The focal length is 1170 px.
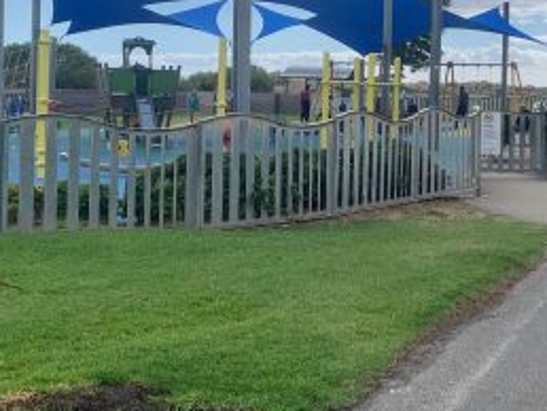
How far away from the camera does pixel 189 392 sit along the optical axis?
575cm

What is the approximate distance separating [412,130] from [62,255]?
7121mm

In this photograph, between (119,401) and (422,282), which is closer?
(119,401)

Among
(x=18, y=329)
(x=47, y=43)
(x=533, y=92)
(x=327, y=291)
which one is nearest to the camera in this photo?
(x=18, y=329)

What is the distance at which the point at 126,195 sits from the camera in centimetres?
1166

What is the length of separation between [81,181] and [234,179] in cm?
161

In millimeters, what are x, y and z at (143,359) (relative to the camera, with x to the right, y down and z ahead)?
(-685, 802, 6207)

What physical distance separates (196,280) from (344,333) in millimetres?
1839

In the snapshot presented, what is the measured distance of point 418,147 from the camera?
15757 millimetres

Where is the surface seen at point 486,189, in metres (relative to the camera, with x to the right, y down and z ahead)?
(3.34, -0.26, 18.51)

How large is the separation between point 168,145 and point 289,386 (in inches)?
249

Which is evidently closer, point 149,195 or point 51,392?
point 51,392

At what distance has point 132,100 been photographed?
90.6 feet

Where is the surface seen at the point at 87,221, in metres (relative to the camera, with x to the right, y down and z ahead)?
(-1.83, 0.15, 11.54)

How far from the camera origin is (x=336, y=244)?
36.5 ft

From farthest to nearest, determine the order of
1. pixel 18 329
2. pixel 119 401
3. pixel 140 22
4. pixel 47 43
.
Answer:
pixel 140 22 → pixel 47 43 → pixel 18 329 → pixel 119 401

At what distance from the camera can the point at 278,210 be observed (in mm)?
12926

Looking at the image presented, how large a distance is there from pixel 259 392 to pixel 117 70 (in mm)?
22529

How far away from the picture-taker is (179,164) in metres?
12.1

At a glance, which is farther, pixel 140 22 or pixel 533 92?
pixel 533 92

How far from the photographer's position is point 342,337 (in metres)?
7.07

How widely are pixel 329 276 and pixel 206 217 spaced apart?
3315 mm

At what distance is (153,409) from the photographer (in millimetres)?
5488
